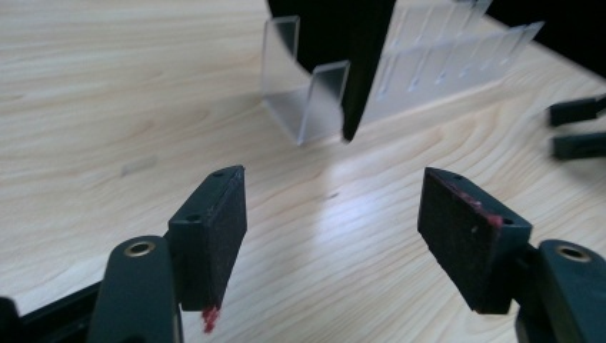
is point (x=190, y=233) further away than 2 in from cam
Return a boolean. Answer: true
What's the depth of point (x=199, y=259) in this frame? [inches] Answer: The camera is separated from point (x=199, y=259) by 2.8 in.
Report the point-to-point distance between point (x=190, y=233) and point (x=199, y=259). [inches] Answer: As the crow flies, point (x=190, y=233) to point (x=199, y=259) is 0.3 in.
